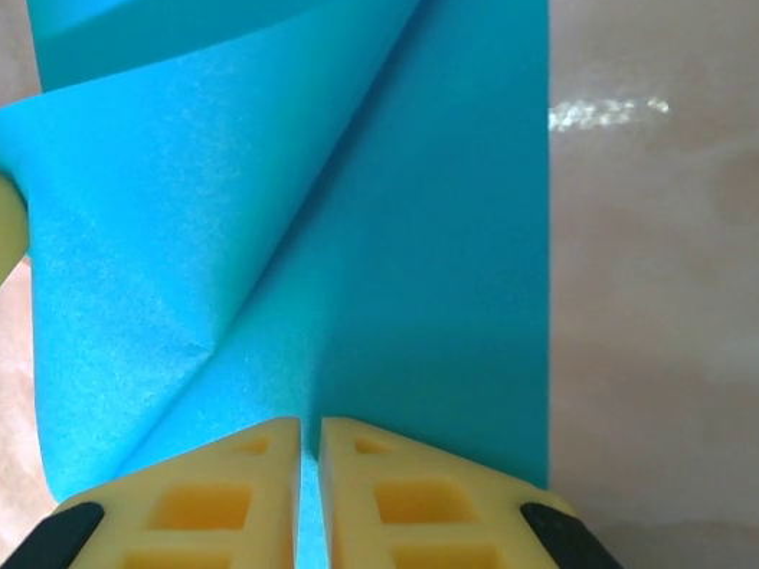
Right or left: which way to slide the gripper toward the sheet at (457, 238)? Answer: Right.
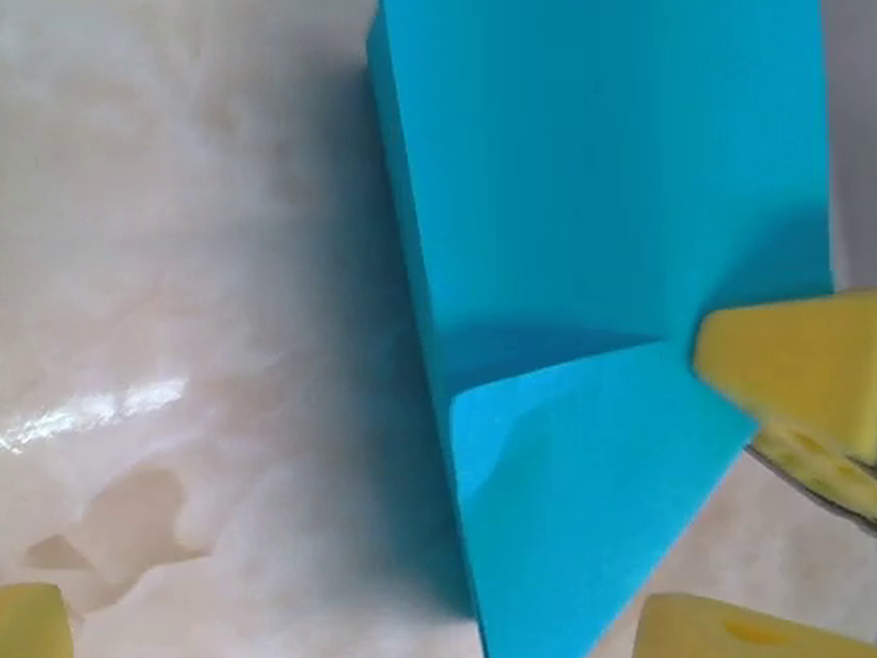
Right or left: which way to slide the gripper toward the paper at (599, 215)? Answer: Right.
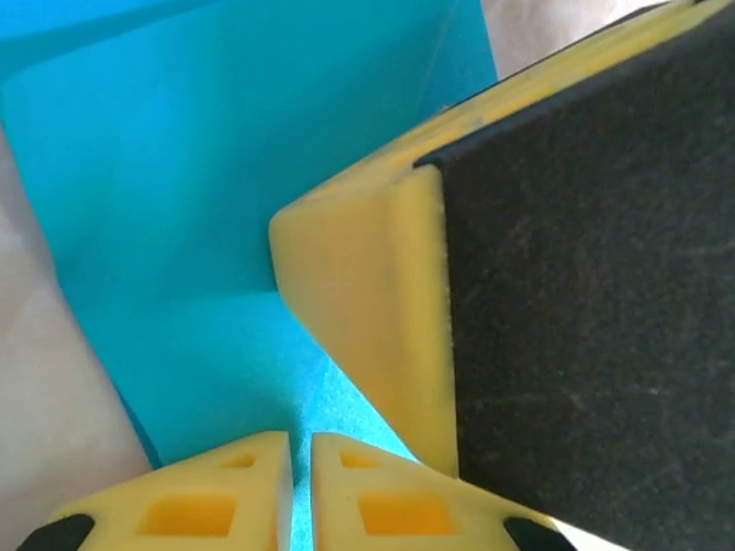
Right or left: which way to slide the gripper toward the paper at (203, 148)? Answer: Left.
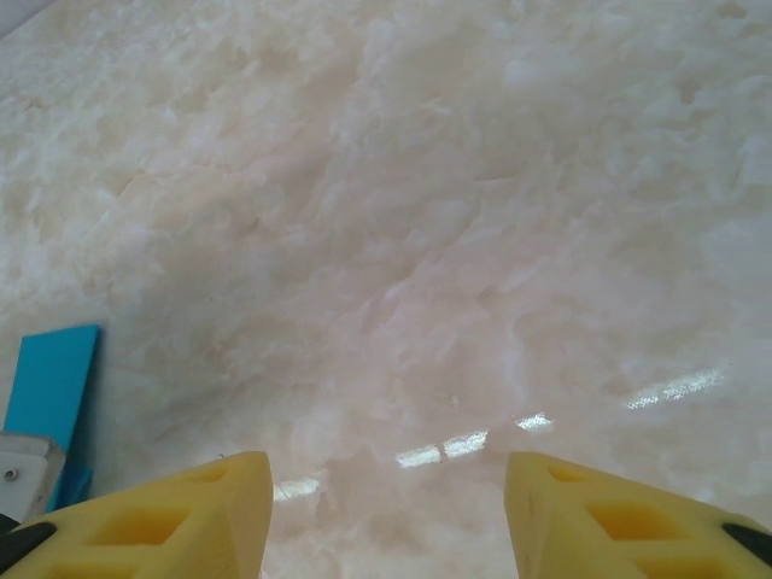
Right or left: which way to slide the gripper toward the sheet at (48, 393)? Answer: Left.
